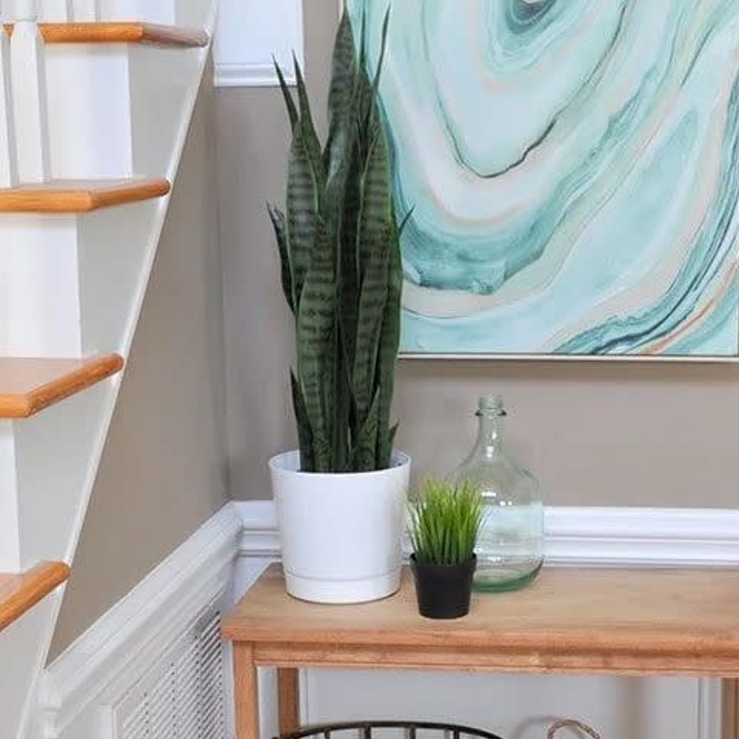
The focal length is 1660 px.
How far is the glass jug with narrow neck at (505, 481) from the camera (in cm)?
218.0
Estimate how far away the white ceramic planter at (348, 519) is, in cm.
210.0
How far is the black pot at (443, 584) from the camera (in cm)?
203.7
